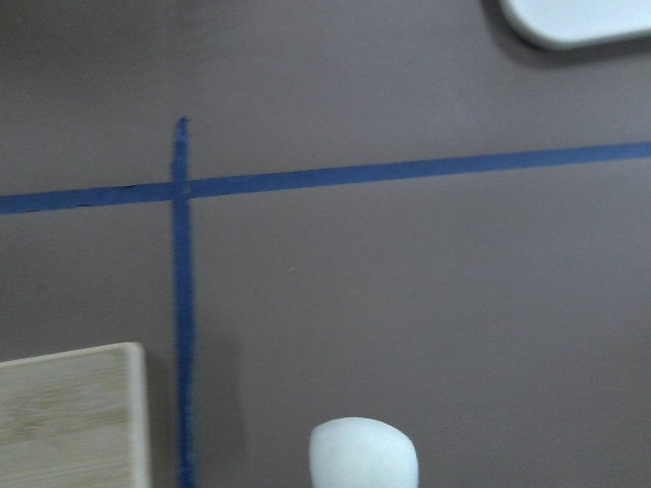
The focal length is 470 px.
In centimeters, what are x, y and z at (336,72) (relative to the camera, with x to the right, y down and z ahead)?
(0.6, -10.1, 27.5)

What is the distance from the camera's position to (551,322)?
263mm

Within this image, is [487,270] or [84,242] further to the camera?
[487,270]

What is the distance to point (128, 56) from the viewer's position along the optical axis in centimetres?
26.0

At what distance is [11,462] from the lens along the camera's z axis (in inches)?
7.79

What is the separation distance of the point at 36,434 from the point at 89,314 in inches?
2.19

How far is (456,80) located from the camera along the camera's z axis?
0.29m

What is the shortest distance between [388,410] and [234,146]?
0.16 meters

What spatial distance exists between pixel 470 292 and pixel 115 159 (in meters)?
0.20

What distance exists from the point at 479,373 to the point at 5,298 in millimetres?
240

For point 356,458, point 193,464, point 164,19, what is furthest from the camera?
point 164,19

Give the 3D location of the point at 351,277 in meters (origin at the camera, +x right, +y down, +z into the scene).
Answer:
(0.013, 0.016, 0.251)

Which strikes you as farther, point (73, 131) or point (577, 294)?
point (577, 294)

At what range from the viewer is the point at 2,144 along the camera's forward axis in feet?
0.79

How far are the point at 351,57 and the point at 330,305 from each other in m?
0.15

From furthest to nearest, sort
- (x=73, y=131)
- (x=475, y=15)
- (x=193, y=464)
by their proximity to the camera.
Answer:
1. (x=475, y=15)
2. (x=73, y=131)
3. (x=193, y=464)

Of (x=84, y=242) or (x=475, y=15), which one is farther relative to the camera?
(x=475, y=15)

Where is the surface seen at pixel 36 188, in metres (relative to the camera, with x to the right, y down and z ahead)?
(-0.146, -0.029, 0.238)

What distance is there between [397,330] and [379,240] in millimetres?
49

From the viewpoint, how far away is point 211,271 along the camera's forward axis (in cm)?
24.1

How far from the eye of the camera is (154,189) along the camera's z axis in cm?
24.6

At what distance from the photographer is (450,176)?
0.892ft

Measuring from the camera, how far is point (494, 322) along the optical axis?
258 millimetres
